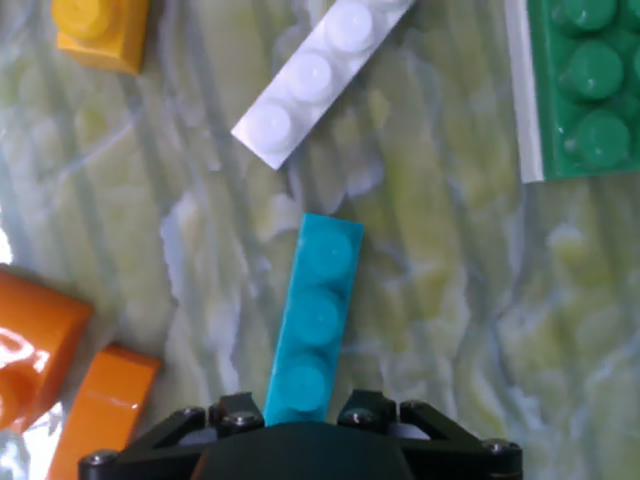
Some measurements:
Depth reading at the white brick at column 316, row 78? -> Roughly 30 centimeters
does the camera sit more than 10 centimeters from the marbled bench at column 442, row 332 -> Yep
In three-dimensional space, how far apart are the white brick at column 316, row 78 and the marbled bench at column 442, row 332? -> Roughly 16 centimeters
What's the camera's distance to pixel column 344, row 188? -> Roughly 34 centimeters
What's the distance from my viewpoint to pixel column 60, row 287? -> Roughly 33 centimeters
Find the real distance, not the image one, between pixel column 64, row 238 and pixel column 138, row 108. -> Roughly 8 centimeters
Tell me how far it is between pixel column 564, row 439 and pixel column 60, row 287. -> Roughly 30 centimeters
Need depth of pixel column 468, row 196 from the camera. -> Roughly 35 centimeters
